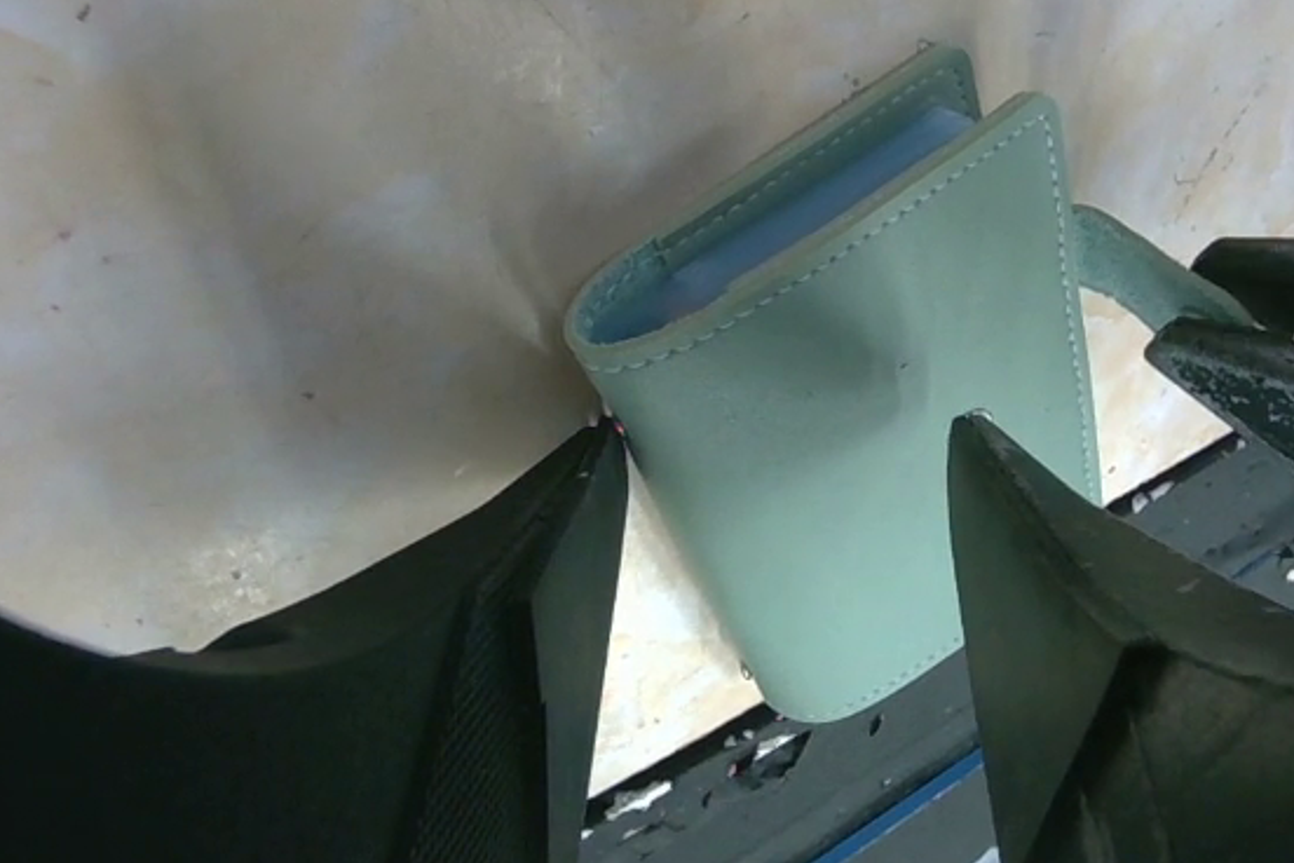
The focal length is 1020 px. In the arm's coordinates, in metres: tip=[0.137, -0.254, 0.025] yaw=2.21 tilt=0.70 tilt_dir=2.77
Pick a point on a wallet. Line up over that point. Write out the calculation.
Wallet: pixel (842, 310)
Where the gripper would land: (780, 441)
Offset right in the image ≈ 0.006 m
Offset up in the image ≈ 0.023 m
Image right, in the arm's axes = (cos(yaw), sin(yaw)) = (cos(2.21), sin(2.21)) = (-0.597, 0.803)
Image up, in the arm's axes = (-sin(yaw), cos(yaw)) = (-0.803, -0.597)
Move = offset right · image right + offset up · image up = 0.006 · (-0.597, 0.803) + 0.023 · (-0.803, -0.597) = (-0.022, -0.009) m
New position = tip + move = (0.137, -0.254) + (-0.022, -0.009) = (0.115, -0.263) m
Distance to move = √((-0.022)² + (-0.009)²) = 0.024 m
Lined up before moving (within 0.02 m)? 0.024 ≥ 0.02, so no
